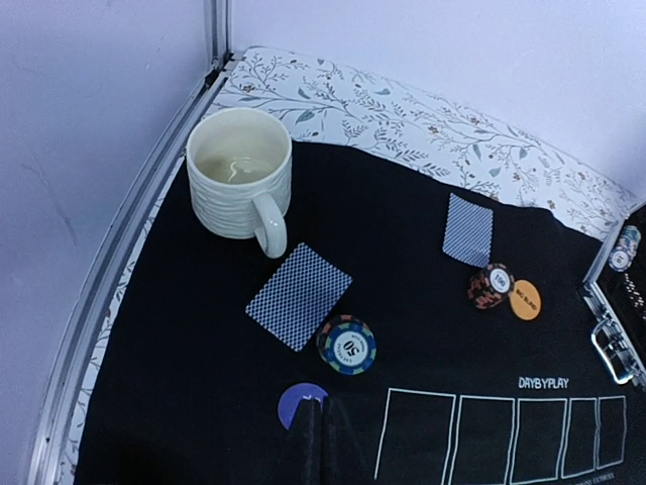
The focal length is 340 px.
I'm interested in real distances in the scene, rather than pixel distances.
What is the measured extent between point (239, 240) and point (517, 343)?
316mm

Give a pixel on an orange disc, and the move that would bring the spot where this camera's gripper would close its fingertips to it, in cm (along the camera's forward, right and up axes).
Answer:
[524, 299], offset (25.5, 23.7, -1.9)

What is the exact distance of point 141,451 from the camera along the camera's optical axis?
227 millimetres

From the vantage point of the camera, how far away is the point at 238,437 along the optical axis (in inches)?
9.81

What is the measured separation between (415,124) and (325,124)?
0.423 ft

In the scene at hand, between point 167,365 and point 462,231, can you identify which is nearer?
point 167,365

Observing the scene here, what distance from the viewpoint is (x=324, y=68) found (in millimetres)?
469

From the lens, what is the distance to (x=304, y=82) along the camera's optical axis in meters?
0.448

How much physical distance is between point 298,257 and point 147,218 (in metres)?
0.160

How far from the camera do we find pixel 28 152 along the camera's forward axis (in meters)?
0.196

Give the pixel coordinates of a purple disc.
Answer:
[291, 398]

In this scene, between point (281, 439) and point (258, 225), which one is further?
point (258, 225)

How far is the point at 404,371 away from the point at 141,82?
411 millimetres

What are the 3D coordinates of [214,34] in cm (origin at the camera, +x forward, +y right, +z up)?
(43.9, -15.8, 30.5)

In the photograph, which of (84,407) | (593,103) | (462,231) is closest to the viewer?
(84,407)

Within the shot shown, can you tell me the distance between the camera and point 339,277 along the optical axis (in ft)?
1.053

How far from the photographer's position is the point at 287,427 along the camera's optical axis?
258 millimetres

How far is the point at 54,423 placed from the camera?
21.9 centimetres

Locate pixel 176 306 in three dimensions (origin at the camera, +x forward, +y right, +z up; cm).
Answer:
(28.9, -13.0, -6.2)

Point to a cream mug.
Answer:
(241,177)
